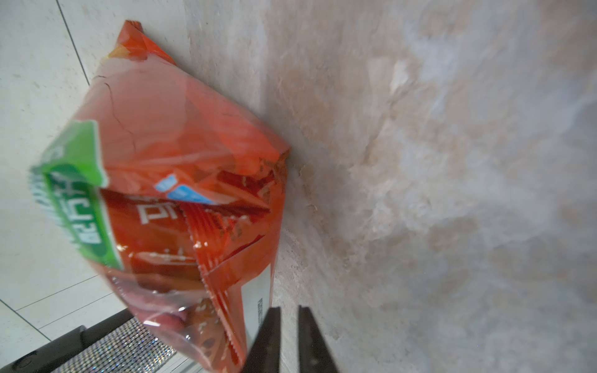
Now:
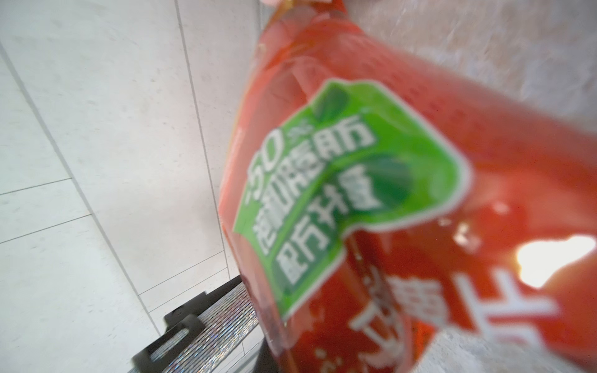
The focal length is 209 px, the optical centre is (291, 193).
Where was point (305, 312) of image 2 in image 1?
moved
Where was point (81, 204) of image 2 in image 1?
out of view
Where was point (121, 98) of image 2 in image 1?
out of view
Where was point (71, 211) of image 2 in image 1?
out of view
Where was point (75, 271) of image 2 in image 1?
out of view
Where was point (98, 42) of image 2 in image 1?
out of view
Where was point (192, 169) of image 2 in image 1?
hidden
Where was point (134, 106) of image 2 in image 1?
out of view
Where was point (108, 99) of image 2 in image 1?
out of view
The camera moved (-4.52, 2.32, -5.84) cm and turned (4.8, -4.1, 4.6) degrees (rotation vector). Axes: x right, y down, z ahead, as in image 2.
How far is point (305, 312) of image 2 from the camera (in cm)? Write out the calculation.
Same point in image 1: it moved, so can't triangulate
Depth by eye ≈ 5.4 cm
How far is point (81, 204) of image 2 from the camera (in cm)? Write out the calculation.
Same point in image 1: out of view, so can't triangulate
Depth by eye ≈ 20.5 cm
